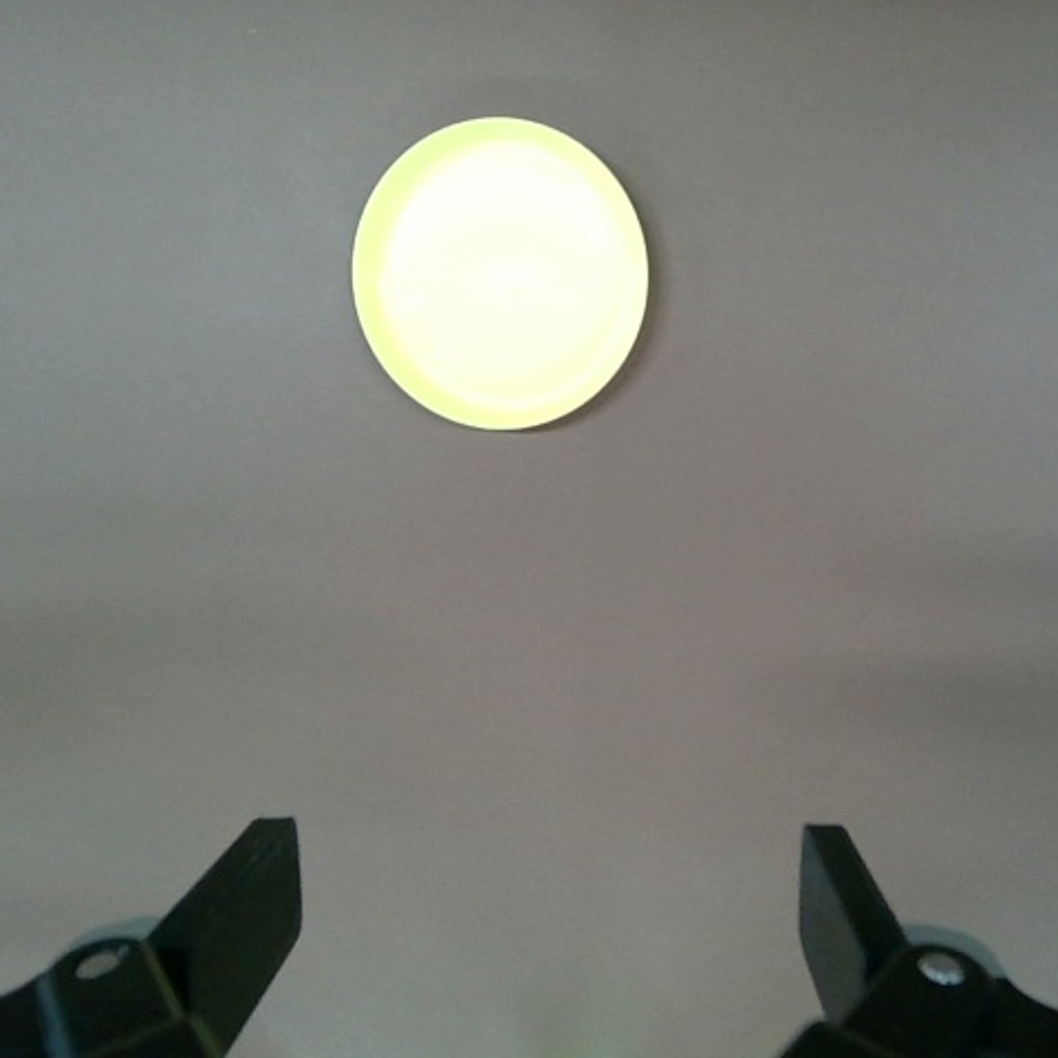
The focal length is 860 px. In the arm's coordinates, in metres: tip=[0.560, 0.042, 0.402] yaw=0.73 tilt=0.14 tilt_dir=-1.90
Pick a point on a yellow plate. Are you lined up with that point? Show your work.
Yellow plate: at (501, 263)
Spot straight below the gripper: (670, 509)
Gap right in the image: about -0.105 m
Gap up in the image: about 0.157 m
Image right, in the arm's axes = (cos(yaw), sin(yaw)) = (cos(0.73), sin(0.73)) = (0.745, 0.667)
Image up, in the arm's axes = (-sin(yaw), cos(yaw)) = (-0.667, 0.745)
Move = gap right * image right + gap up * image up = -0.105 * (0.745, 0.667) + 0.157 * (-0.667, 0.745) = (-0.183, 0.047) m
Target = tip + move = (0.560, 0.042) + (-0.183, 0.047) = (0.377, 0.089) m
Distance to move = sqrt((-0.183)^2 + 0.047^2) = 0.189 m
Lined up (within 0.02 m)? 0.189 >= 0.02, so no
